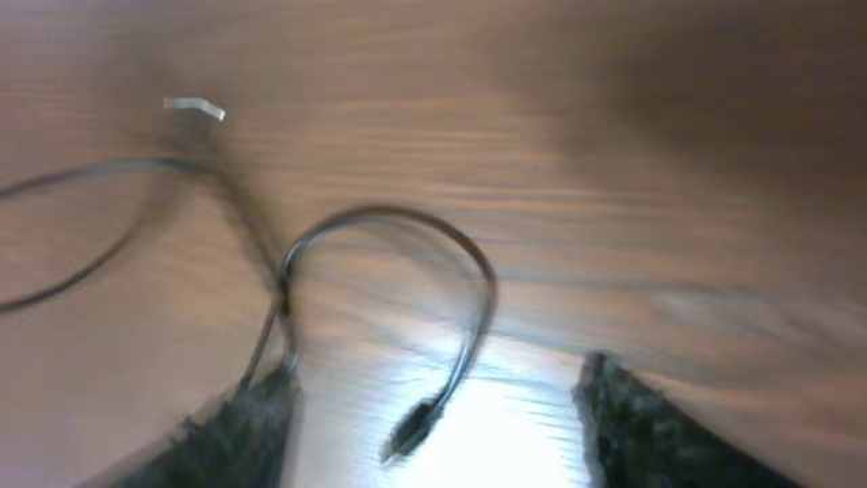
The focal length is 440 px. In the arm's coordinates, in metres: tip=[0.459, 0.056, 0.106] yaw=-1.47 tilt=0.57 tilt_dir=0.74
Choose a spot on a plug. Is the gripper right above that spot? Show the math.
Plug: at (411, 433)
Where the gripper would land: (519, 324)
Offset right in the picture ≈ -0.055 m
Offset up in the picture ≈ -0.060 m
Picture right, in the arm's axes = (cos(yaw), sin(yaw)) = (cos(-1.47), sin(-1.47)) = (0.101, -0.995)
Picture up, in the arm's axes = (-sin(yaw), cos(yaw)) = (0.995, 0.101)
Move = offset right × picture right + offset up × picture up = -0.055 × (0.101, -0.995) + (-0.060) × (0.995, 0.101) = (-0.065, 0.049) m
Goal = tip + move = (0.459, 0.056) + (-0.065, 0.049) = (0.394, 0.105) m
Distance to move = √((-0.065)² + 0.049²) = 0.081 m
Lined up (within 0.02 m)? 0.081 ≥ 0.02, so no
